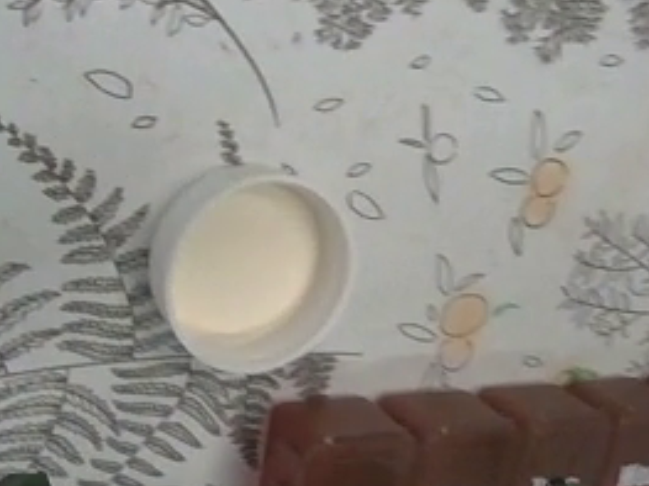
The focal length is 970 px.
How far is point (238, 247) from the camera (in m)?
0.189
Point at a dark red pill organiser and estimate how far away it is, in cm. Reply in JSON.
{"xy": [413, 484], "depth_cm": 21.1}
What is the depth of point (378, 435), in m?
0.204
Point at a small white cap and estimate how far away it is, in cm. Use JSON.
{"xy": [250, 252], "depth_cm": 19.1}
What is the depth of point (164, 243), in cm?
18.1
